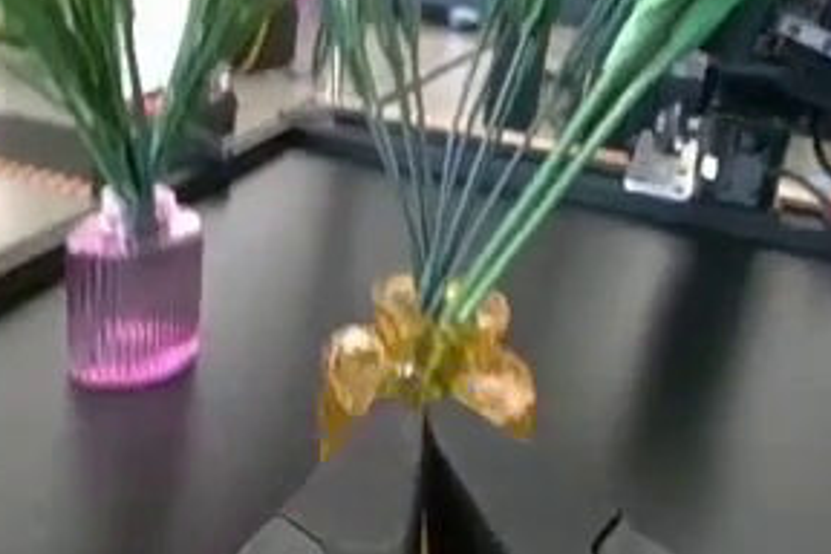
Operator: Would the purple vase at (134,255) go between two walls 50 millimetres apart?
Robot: No
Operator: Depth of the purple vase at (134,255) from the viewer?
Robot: Its depth is about 408 millimetres.
